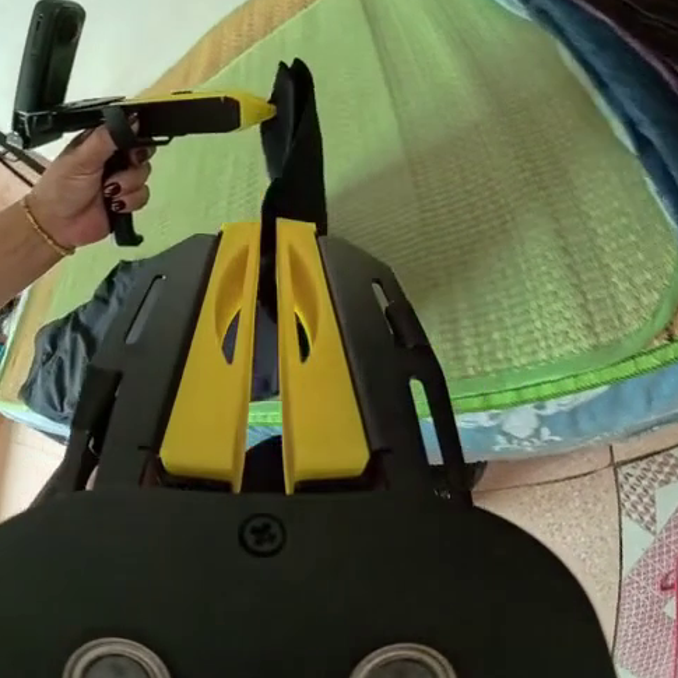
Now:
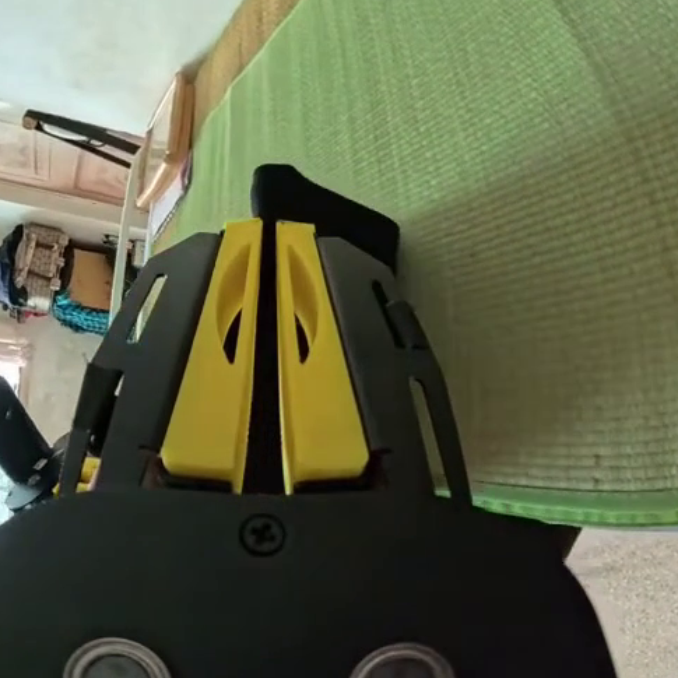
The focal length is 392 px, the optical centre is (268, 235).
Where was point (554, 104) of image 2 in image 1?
[368, 145]
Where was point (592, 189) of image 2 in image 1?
[381, 193]
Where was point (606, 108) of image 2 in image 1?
[399, 146]
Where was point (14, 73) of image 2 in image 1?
out of view
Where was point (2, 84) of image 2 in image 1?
out of view
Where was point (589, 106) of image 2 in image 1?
[389, 146]
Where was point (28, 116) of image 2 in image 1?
out of view
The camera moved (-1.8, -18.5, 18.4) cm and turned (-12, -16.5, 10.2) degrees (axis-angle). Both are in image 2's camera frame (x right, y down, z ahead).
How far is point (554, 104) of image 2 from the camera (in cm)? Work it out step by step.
Match in image 1: (368, 145)
Lens distortion: too large to triangulate
Depth ~ 37.3 cm
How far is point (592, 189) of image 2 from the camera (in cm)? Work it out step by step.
Match in image 1: (381, 193)
Lens distortion: too large to triangulate
Depth ~ 32.6 cm
